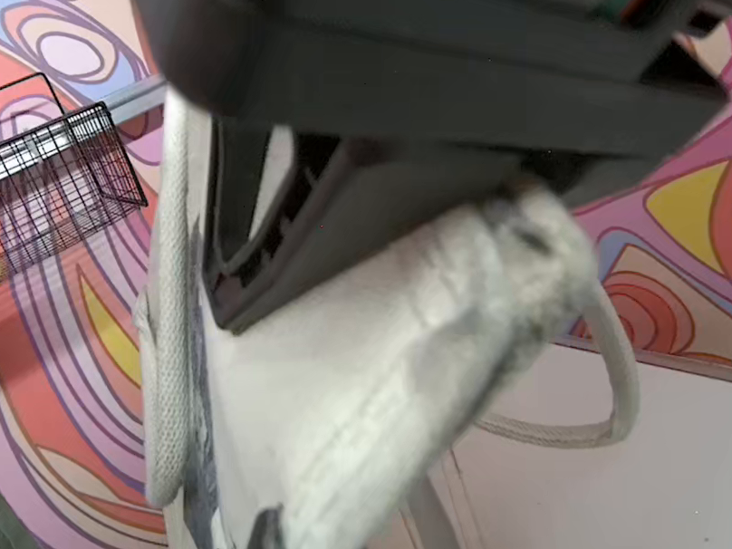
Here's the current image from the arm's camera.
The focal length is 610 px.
The photo places pixel (239, 14) at a depth of 47 millimeters.
The depth of pixel (7, 297) is 596 millimeters.
Looking through the camera, pixel (55, 98) is about 558 millimeters away.
The camera is separated from pixel (199, 52) by 50 millimeters.
Seen from the camera, pixel (7, 371) lies at a depth of 600 millimeters.
From where the picture was taken, pixel (672, 200) is about 647 millimeters away.
